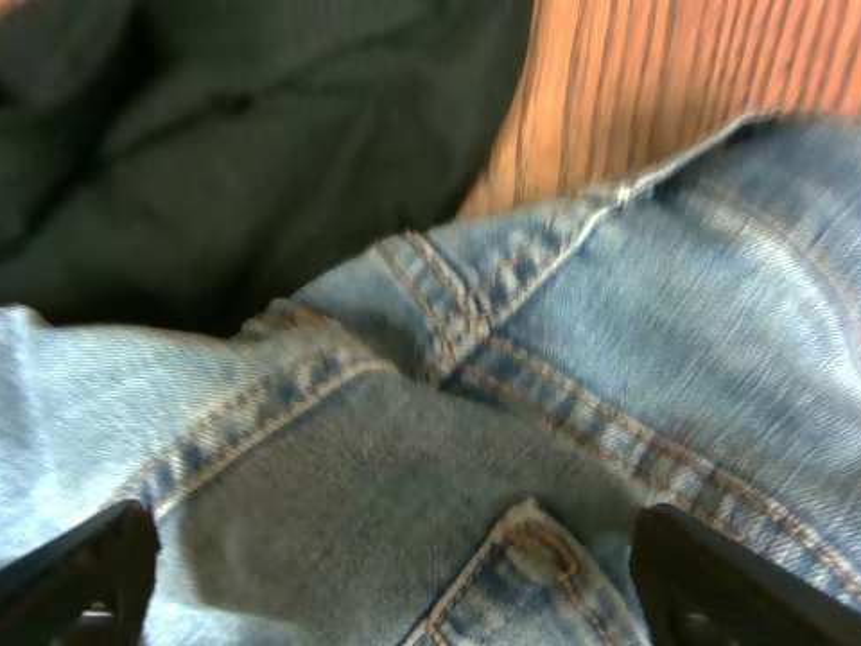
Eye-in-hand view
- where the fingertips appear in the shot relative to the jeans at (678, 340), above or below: below
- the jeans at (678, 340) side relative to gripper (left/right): right
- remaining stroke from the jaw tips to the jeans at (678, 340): 0.03 metres
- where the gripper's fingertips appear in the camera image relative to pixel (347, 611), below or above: above
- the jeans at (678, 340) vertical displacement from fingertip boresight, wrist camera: up by 0.02 metres
